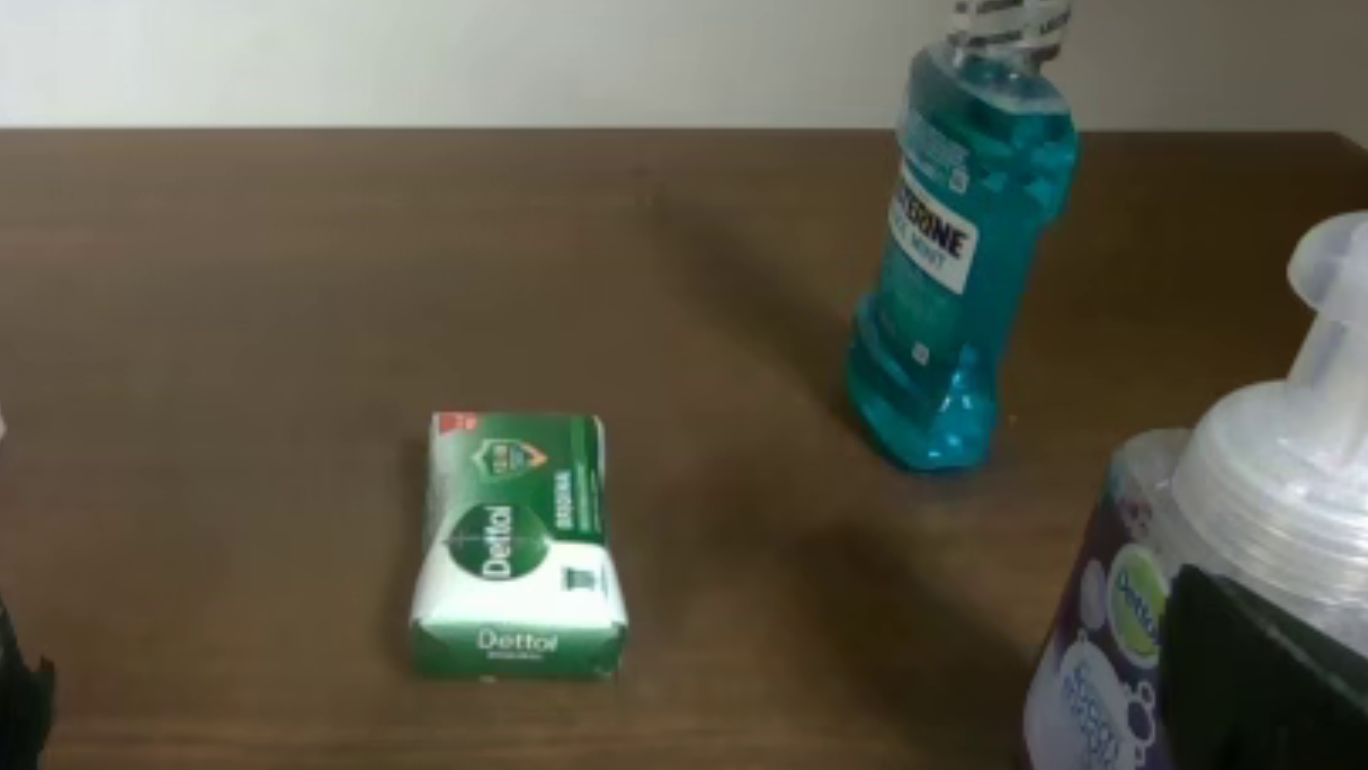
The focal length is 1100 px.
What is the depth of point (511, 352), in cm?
43.5
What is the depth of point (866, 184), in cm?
58.8
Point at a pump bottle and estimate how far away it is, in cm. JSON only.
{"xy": [1295, 494], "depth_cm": 19.3}
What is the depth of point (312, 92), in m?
0.61
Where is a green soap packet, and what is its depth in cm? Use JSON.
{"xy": [515, 619], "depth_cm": 28.4}
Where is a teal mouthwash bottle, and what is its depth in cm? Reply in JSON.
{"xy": [988, 130], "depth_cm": 32.8}
